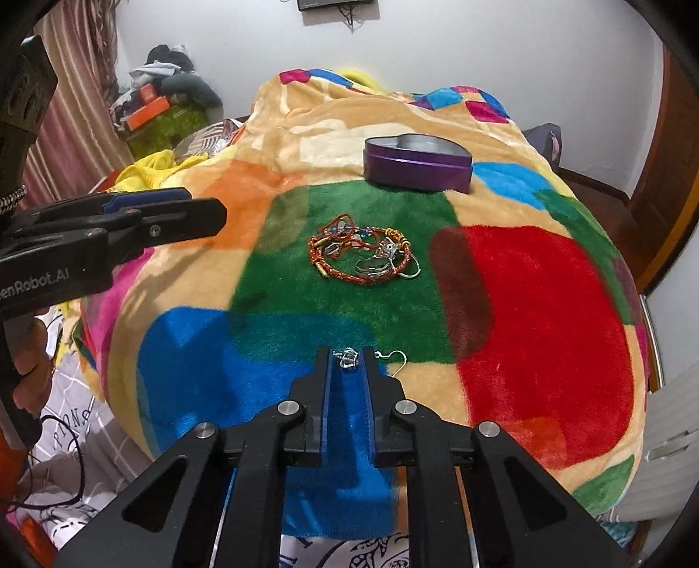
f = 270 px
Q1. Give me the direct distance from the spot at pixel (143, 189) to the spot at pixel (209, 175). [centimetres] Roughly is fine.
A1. Taking depth into account, the spot at pixel (143, 189) and the spot at pixel (209, 175) are 51 cm apart.

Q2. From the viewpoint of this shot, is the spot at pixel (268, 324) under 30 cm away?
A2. Yes

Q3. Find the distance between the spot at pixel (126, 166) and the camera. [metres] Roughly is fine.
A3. In camera coordinates, the spot at pixel (126, 166) has a depth of 1.26 m.

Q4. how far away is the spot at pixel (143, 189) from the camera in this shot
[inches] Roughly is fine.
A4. The range from the camera to the spot at pixel (143, 189) is 21 in.

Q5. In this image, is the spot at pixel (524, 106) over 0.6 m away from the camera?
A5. Yes

